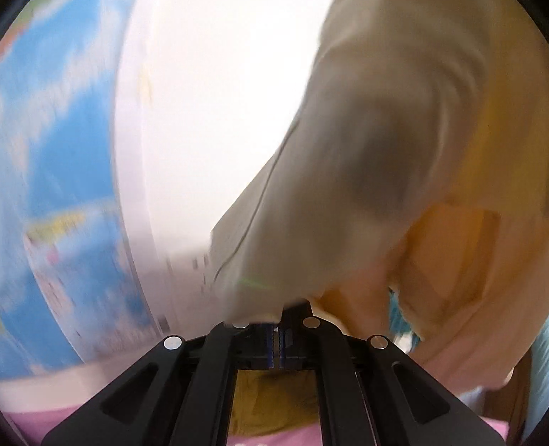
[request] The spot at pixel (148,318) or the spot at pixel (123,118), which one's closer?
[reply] the spot at pixel (123,118)
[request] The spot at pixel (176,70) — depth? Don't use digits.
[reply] two hundred nine millimetres
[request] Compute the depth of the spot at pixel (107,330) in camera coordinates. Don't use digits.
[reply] two hundred twelve millimetres
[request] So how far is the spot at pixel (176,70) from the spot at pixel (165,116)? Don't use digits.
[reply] sixty-six millimetres
